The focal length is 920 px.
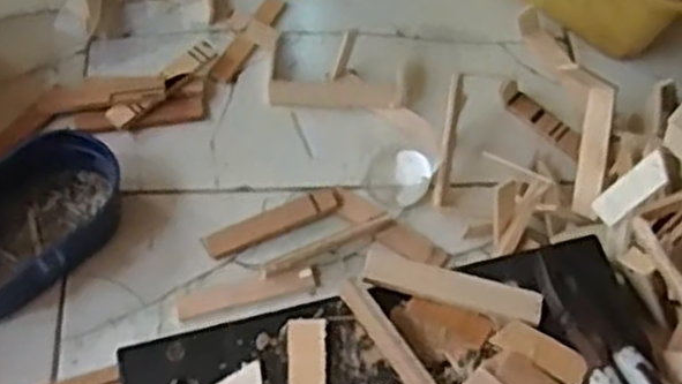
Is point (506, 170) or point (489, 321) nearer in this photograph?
point (489, 321)

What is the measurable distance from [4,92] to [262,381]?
36.0 cm

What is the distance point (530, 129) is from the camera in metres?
0.71

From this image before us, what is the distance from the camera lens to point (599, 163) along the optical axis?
654 mm

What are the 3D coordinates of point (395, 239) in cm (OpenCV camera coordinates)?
(3.9, 3.4, 65.9)

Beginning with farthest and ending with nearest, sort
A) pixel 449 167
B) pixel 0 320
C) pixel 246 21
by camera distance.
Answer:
1. pixel 246 21
2. pixel 449 167
3. pixel 0 320

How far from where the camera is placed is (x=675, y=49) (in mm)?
770

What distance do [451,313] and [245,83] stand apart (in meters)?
0.30

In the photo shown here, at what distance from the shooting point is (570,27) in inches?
28.83

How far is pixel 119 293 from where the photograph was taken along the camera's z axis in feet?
2.08

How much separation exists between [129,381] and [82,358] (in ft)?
0.52

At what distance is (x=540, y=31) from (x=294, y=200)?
0.26 meters

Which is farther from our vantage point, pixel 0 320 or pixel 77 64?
pixel 77 64

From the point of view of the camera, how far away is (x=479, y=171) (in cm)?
69.1

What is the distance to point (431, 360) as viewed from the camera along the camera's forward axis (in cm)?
49.0

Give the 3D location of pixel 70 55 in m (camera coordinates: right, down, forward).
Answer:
(-0.216, -0.109, 0.728)

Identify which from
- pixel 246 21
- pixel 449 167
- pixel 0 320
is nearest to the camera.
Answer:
pixel 0 320

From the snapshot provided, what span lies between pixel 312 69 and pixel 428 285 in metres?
0.28

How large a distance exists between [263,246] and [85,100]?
0.598ft

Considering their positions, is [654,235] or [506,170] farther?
[506,170]

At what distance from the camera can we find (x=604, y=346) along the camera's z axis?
0.48 meters

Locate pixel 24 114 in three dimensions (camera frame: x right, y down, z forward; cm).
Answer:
(-24.0, -5.9, 69.1)

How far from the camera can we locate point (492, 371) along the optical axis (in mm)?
477
